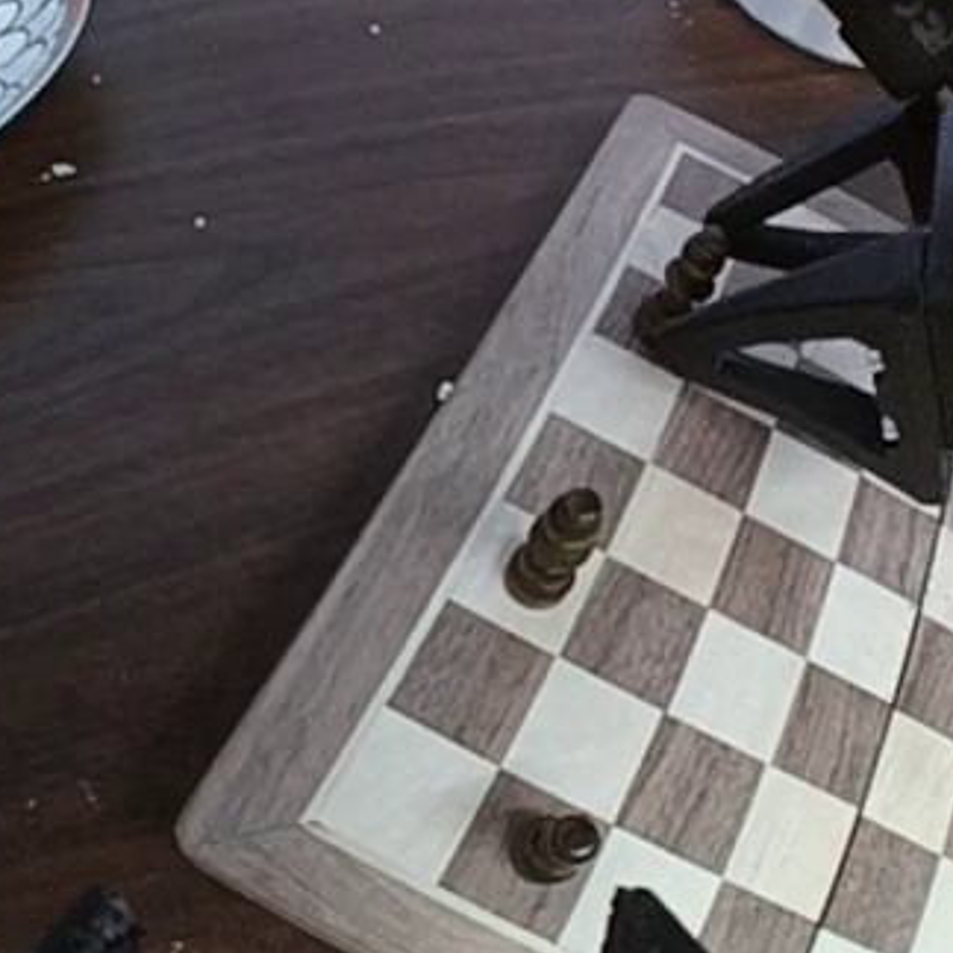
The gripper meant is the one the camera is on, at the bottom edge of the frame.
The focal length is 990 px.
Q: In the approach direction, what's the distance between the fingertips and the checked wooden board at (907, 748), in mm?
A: 104 mm more.
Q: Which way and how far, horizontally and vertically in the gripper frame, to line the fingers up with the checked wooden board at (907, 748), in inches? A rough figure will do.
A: The gripper should go 5 in right and 3 in down.
